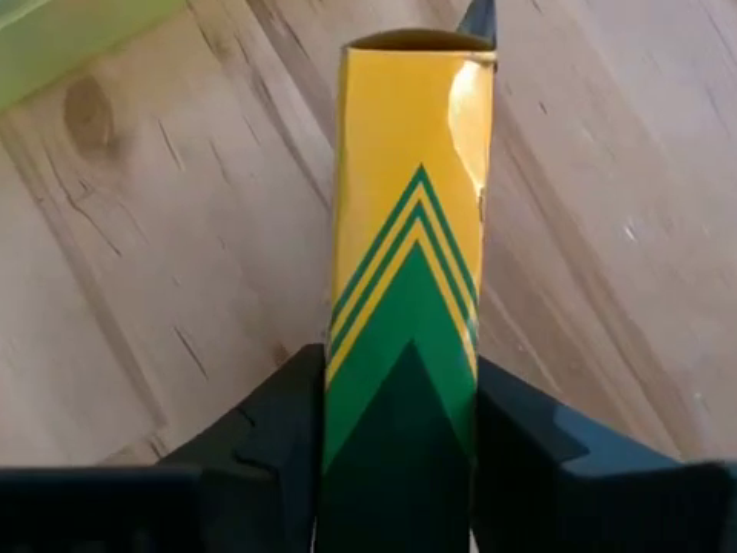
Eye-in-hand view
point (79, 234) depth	15.8 cm.
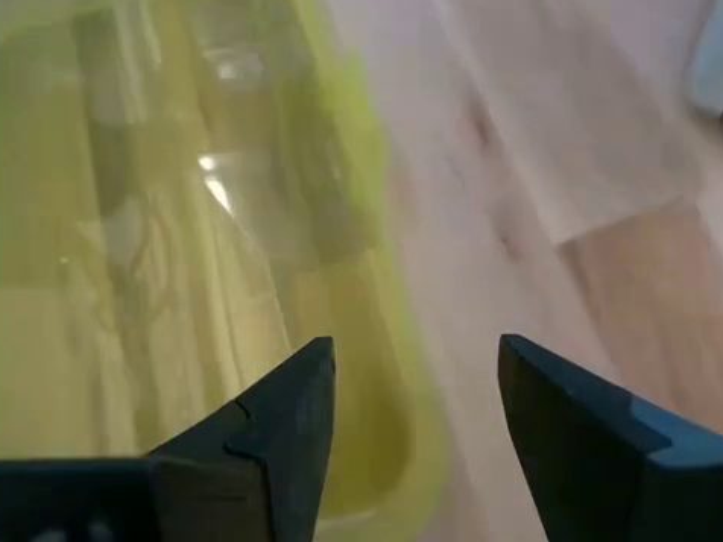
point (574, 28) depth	14.8 cm.
